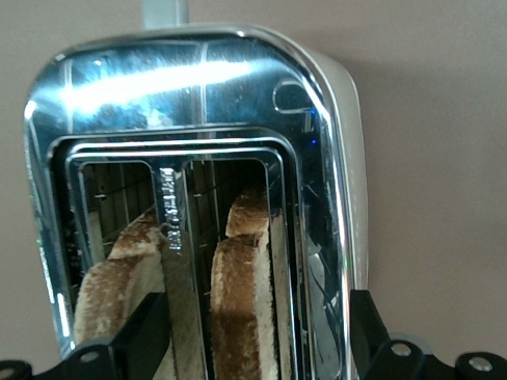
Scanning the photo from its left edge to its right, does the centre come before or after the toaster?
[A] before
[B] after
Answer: B
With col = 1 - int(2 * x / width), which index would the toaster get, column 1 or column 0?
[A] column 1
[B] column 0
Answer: A
